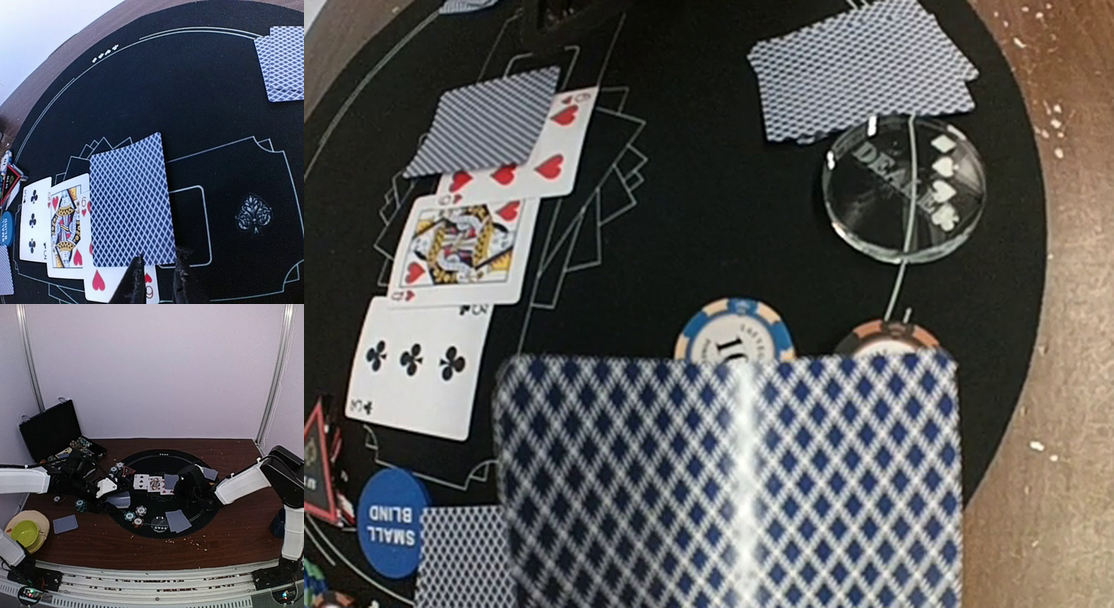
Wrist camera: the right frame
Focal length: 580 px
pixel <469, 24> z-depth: 12.9 inches
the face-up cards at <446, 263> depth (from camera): 10.0 inches
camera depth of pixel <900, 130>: 8.1 inches
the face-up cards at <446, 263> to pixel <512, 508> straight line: 8.8 inches
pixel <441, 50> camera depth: 12.9 inches
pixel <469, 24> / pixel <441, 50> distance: 1.0 inches
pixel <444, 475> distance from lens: 8.5 inches
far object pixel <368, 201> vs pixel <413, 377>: pixel <368, 201>
